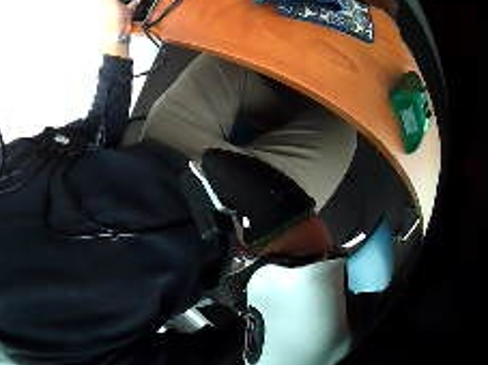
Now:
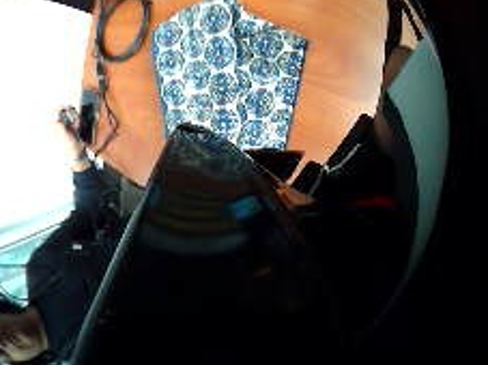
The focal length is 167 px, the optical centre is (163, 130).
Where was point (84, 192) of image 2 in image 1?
[108, 82]
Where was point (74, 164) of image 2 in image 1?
[114, 39]
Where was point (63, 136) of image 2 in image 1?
[116, 6]
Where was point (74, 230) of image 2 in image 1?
[74, 127]
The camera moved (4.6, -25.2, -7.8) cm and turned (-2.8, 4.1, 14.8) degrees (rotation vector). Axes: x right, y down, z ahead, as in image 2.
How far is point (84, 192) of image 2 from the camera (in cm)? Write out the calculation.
Same point in image 1: (108, 82)
Lens distortion: too large to triangulate
Estimated depth ≈ 39.8 cm
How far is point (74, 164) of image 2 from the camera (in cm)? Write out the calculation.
Same point in image 1: (114, 39)
Lens distortion: too large to triangulate
Estimated depth ≈ 37.2 cm
